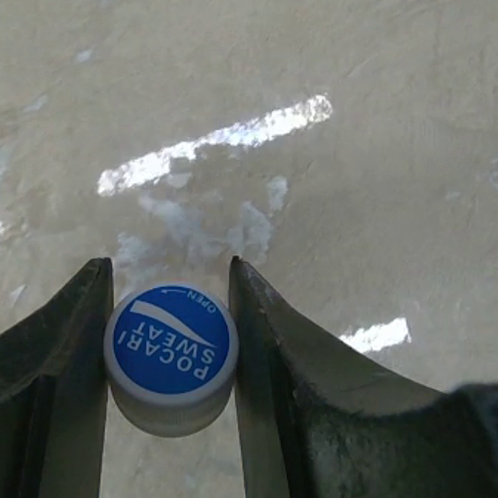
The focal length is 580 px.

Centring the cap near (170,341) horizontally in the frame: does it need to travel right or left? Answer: Right.
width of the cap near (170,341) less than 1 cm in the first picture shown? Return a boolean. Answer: False
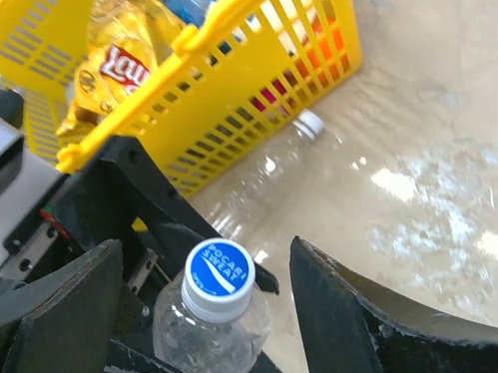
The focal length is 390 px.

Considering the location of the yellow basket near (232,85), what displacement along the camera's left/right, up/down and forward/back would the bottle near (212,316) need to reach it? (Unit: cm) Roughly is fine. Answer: Right by 2 cm, then up by 16 cm, then forward by 21 cm.
